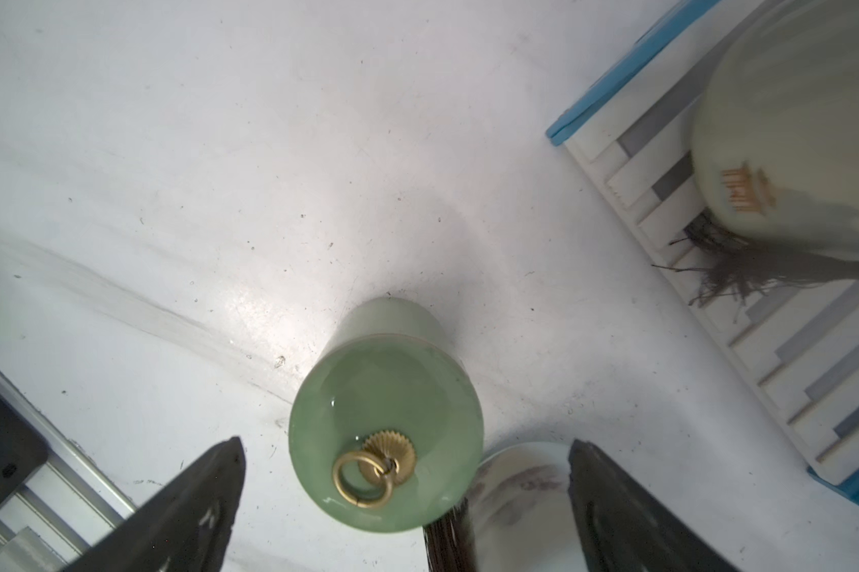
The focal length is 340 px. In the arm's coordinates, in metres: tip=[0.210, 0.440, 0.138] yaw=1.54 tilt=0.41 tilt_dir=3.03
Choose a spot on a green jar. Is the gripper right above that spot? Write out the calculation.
Green jar: pixel (386, 382)
Going straight down, the gripper lands at: (405, 411)
Gap right in the image ≈ -0.007 m
Gap up in the image ≈ 0.010 m
Image right, in the arm's axes = (cos(yaw), sin(yaw)) = (cos(1.54), sin(1.54)) = (0.031, 1.000)
Image up, in the arm's axes = (-sin(yaw), cos(yaw)) = (-1.000, 0.031)
Move = gap right × image right + gap up × image up = -0.007 × (0.031, 1.000) + 0.010 × (-1.000, 0.031) = (-0.010, -0.007) m
New position = tip + move = (0.210, 0.440) + (-0.010, -0.007) = (0.200, 0.433) m
Distance to move = √((-0.010)² + (-0.007)²) = 0.012 m
Lined up (within 0.02 m)? 0.012 < 0.02, so yes
